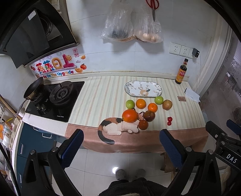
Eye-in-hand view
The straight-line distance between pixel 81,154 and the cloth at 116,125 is 0.95 m.
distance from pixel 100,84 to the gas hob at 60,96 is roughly 0.36 m
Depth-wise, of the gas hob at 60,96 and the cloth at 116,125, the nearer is the cloth.
